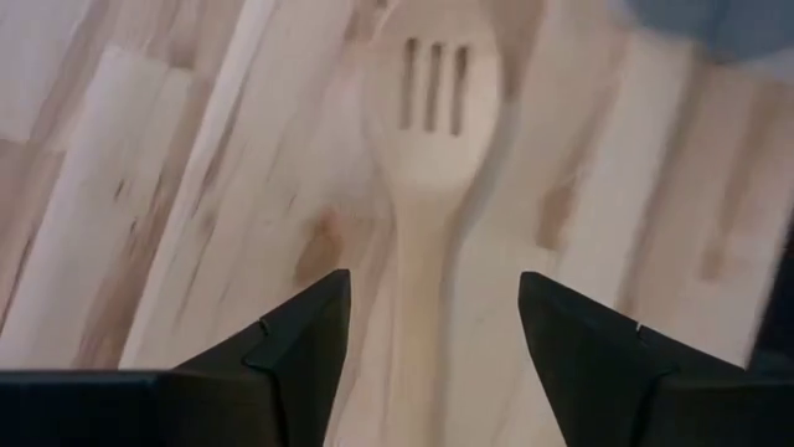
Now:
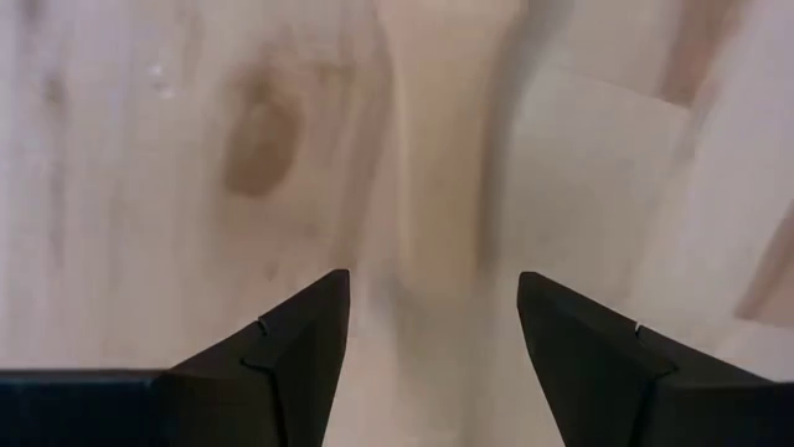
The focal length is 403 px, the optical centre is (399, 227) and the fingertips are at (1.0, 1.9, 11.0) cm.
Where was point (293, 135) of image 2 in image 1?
[336, 253]
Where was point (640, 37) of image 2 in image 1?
[525, 214]
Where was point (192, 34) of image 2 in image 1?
[290, 198]
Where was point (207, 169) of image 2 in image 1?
[286, 270]
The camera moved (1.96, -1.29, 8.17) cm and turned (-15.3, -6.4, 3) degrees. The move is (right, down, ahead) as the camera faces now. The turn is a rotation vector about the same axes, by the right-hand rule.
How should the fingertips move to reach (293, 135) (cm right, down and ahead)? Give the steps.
Match in image 1: (336, 253)
Lens distortion: small
Without the rotation = (336, 253) rotated by (15.3, 6.4, -3) degrees = (380, 147)
Parallax in x = 380 - 293 = 87 px
Pixels from centre = 380 - 399 = -19 px
Depth = (focal length · move right - pixels from centre · move ahead) / parallax = (403 · 1.96 - (-19) · 8.17) / 87 = (789.88 - (-155.23)) / 87 = 945.11 / 87 = 10.9 cm
Right of the camera = (x - centre x) · depth / focal length = (293 - 399) · 10.9 / 403 = -2.9 cm
Down from the camera = (y - centre y) · depth / focal length = (135 - 227) · 10.9 / 403 = -2.5 cm
Offset = (right, down, depth) - fingertips = (-2.9, -2.5, 10.9) - (1.0, 1.9, 11.0) = (-3.9, -4.4, -0.1) cm
If I closed now, would that point be between the fingertips? no
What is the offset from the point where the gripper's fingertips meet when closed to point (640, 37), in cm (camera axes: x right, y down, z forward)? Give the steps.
Match in image 1: (525, 214)
Lens distortion: small
Without the rotation = (525, 214) rotated by (15.3, 6.4, -3) degrees = (580, 91)
Parallax in x = 580 - 640 = -60 px
Pixels from centre = 580 - 399 = 181 px
Depth = (focal length · move right - pixels from centre · move ahead) / parallax = (403 · 1.96 - 181 · 8.17) / (-60) = (789.88 - 1478.77) / (-60) = -688.89 / (-60) = 11.5 cm
Right of the camera = (x - centre x) · depth / focal length = (640 - 399) · 11.5 / 403 = 6.9 cm
Down from the camera = (y - centre y) · depth / focal length = (37 - 227) · 11.5 / 403 = -5.4 cm
Offset = (right, down, depth) - fingertips = (6.9, -5.4, 11.5) - (1.0, 1.9, 11.0) = (5.9, -7.3, 0.5) cm
If I closed now, would that point be between the fingertips? no
